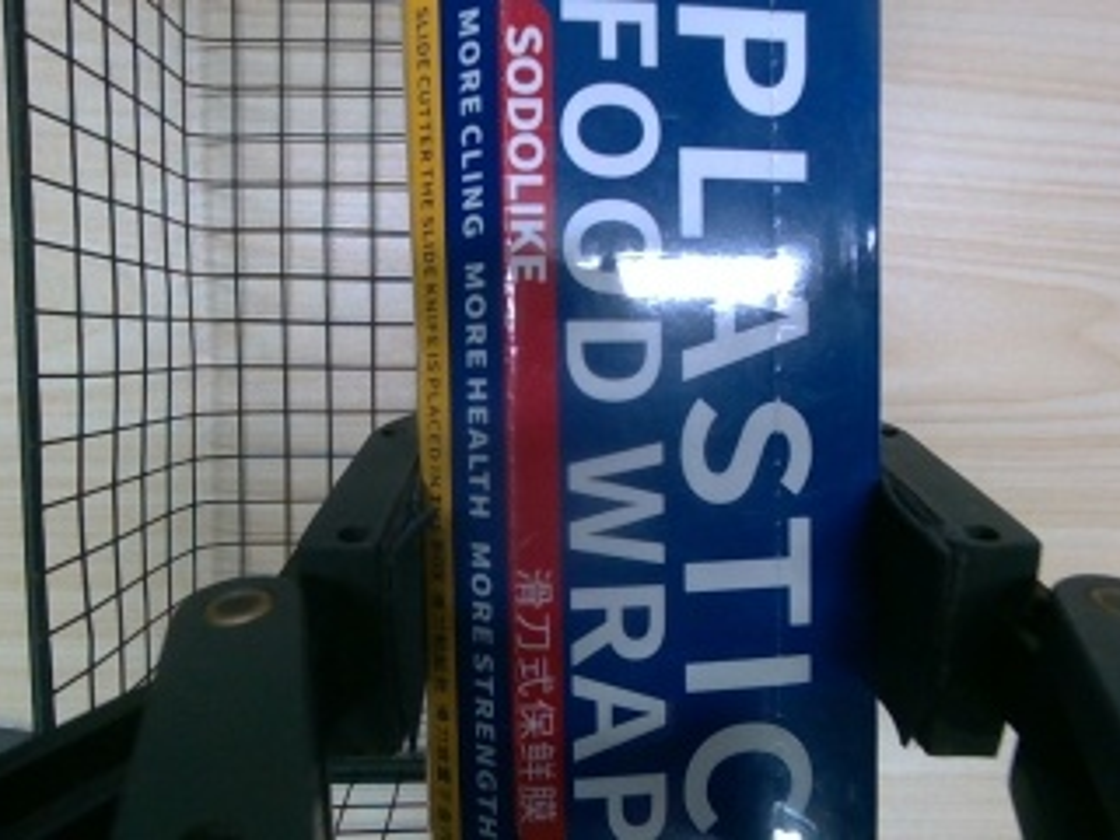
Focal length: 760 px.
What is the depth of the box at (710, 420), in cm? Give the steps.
True span ≈ 4.9 cm
Opposite edges: (421, 420), (876, 420)
Span in the image = 876 - 421 = 455 px
Depth = focal length * true span / span in the image = 760 * 4.9 / 455 = 8.2 cm
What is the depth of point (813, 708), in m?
0.08
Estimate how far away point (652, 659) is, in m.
0.08
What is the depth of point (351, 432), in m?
0.22
